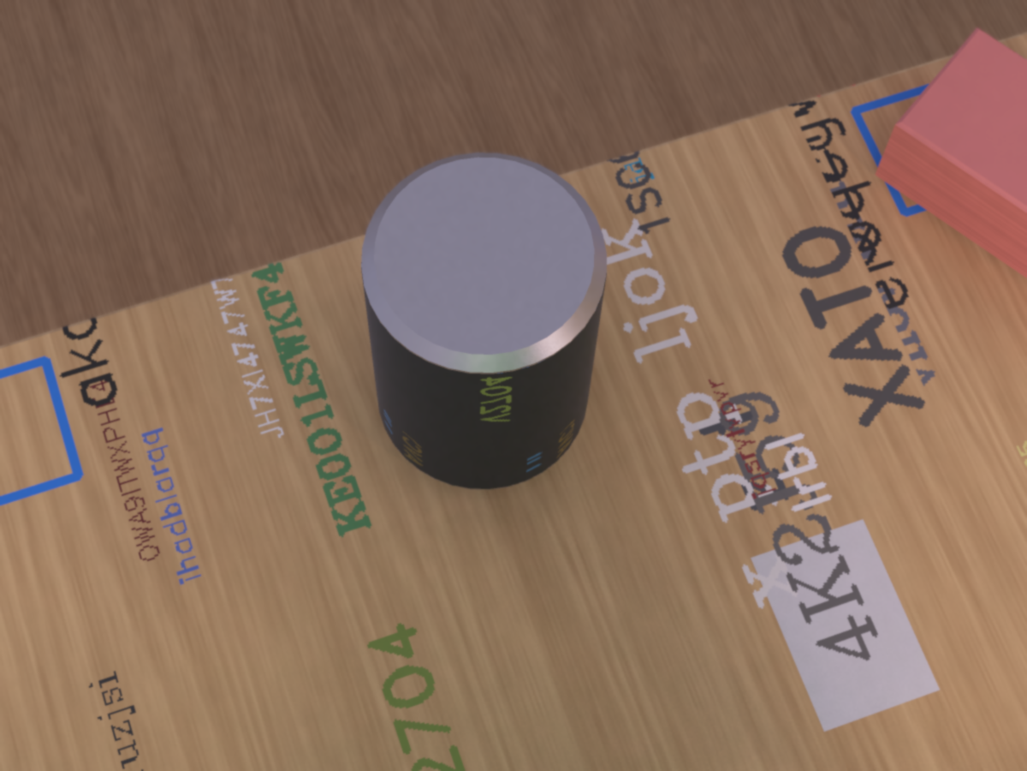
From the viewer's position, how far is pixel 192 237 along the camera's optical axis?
5.253 ft

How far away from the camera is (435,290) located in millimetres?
555

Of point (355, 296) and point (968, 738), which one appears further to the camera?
point (355, 296)

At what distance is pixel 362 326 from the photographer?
0.67 meters

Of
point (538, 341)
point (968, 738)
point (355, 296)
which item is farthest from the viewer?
point (355, 296)

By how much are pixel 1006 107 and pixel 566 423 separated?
0.652 feet

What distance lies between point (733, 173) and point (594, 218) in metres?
0.14

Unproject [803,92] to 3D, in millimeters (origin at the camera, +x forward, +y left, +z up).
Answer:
(1669, -258, 261)

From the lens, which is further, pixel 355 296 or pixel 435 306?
pixel 355 296

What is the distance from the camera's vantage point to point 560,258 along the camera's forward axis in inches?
22.04

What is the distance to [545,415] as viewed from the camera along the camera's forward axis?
0.60m

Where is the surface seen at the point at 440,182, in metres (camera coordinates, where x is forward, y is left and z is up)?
(0.569, 0.022, 0.062)

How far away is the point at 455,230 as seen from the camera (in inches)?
22.15

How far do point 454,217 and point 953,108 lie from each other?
207 mm

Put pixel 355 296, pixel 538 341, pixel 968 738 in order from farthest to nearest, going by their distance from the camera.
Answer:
pixel 355 296
pixel 968 738
pixel 538 341

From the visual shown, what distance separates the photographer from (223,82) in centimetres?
166.1

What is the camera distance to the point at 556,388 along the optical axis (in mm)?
581

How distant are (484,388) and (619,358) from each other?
0.386 ft

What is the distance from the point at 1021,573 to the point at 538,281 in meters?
0.21

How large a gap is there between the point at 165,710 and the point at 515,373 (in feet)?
0.56

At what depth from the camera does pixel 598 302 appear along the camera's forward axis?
22.04 inches

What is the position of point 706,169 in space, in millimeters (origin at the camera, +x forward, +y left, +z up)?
(698, -72, 81)
